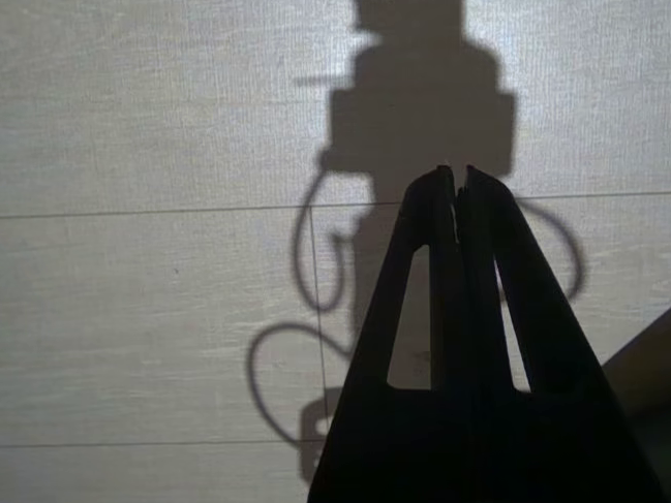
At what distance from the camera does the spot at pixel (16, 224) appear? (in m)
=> around 0.535 m
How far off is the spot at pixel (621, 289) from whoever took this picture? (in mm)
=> around 497 mm
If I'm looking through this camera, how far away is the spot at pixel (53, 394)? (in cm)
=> around 57.7 cm
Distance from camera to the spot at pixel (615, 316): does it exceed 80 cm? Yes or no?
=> no
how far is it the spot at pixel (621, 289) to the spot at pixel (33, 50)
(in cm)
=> around 46.9 cm
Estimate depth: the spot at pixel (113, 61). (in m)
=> around 0.489 m
